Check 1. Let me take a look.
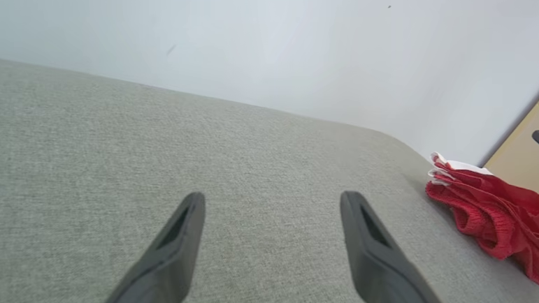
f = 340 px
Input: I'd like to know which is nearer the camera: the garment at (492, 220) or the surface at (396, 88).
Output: garment at (492, 220)
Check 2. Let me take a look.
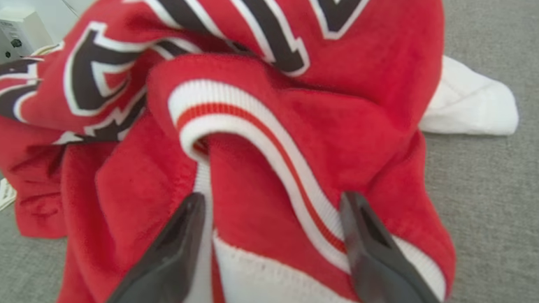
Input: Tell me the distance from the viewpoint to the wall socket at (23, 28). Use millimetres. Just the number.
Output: 642
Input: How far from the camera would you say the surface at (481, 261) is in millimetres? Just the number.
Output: 91
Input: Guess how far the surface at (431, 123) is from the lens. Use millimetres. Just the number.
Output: 118
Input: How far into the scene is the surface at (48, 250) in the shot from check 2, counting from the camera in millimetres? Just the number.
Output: 112
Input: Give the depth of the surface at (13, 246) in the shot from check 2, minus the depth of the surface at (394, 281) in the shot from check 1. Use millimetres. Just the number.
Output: 45
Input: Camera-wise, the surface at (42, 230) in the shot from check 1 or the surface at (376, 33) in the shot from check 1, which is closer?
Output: surface at (42, 230) in the shot from check 1
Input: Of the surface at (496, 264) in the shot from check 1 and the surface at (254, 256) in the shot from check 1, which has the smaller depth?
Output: surface at (254, 256) in the shot from check 1
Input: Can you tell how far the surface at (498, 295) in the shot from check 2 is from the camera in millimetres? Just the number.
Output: 85
